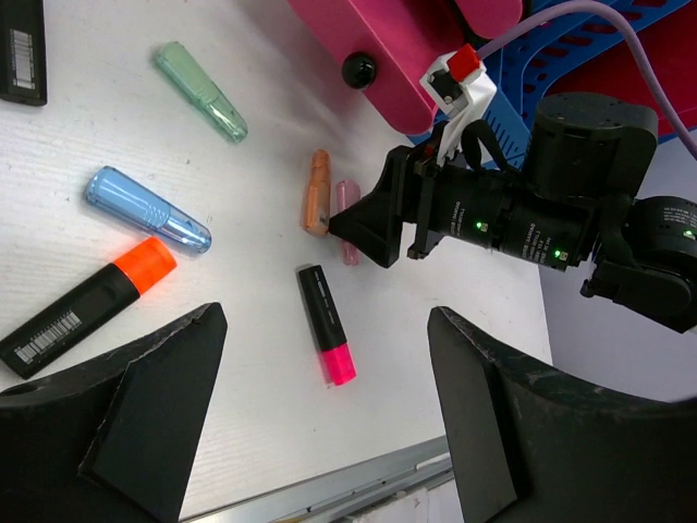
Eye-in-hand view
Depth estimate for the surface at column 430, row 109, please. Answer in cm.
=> roughly 38.9 cm
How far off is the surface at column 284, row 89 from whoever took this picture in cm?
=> roughly 40.1 cm
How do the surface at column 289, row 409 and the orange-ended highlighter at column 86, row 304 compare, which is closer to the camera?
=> the orange-ended highlighter at column 86, row 304
